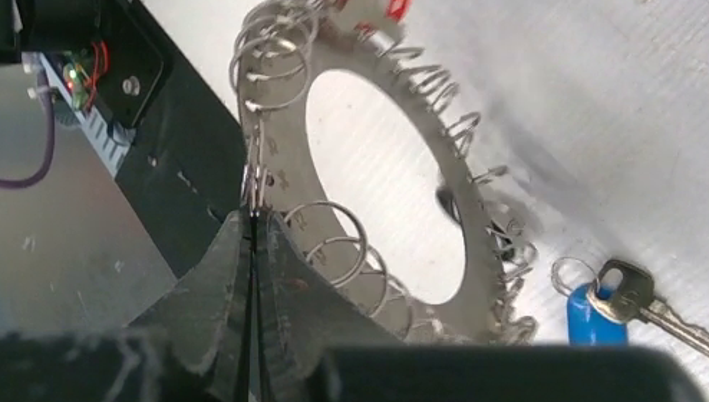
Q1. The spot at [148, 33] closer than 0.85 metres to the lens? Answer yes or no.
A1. Yes.

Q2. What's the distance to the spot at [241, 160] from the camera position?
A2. 0.387 metres.

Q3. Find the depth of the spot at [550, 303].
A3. 0.298 metres.

